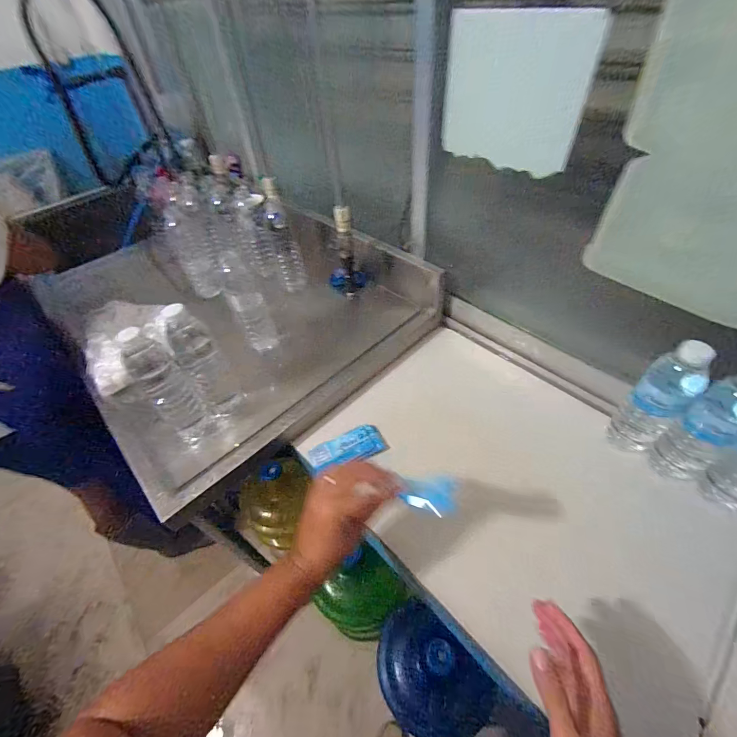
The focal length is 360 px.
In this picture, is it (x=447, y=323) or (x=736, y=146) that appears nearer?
(x=736, y=146)

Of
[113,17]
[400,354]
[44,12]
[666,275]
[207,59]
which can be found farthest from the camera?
[113,17]

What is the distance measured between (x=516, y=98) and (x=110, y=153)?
1245mm

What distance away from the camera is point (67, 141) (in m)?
1.37

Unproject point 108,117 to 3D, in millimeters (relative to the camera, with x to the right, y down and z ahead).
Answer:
(-786, -758, 1091)

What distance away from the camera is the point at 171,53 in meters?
1.41

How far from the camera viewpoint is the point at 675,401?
486 mm

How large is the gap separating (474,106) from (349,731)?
138.3 cm

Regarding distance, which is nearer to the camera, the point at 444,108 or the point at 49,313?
the point at 444,108

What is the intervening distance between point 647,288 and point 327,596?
2.950 feet

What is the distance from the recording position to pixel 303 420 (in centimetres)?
63.8

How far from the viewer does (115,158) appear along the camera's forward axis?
116.1 cm

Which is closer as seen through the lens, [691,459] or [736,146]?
[736,146]

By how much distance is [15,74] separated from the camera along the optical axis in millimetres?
1131

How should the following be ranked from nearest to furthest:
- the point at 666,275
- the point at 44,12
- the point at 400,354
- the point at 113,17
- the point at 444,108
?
1. the point at 666,275
2. the point at 444,108
3. the point at 400,354
4. the point at 44,12
5. the point at 113,17

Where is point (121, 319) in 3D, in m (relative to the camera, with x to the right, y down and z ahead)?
(-0.523, -0.103, 0.764)

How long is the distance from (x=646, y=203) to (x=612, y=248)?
0.06m

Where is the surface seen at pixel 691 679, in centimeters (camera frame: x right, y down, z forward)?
(35.1, 33.8, 39.3)

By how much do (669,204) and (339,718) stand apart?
4.274 feet

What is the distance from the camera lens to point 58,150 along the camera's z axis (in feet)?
4.49

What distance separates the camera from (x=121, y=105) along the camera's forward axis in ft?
3.63

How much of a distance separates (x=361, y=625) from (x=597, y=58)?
3.467 feet

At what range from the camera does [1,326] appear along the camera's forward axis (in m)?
0.67
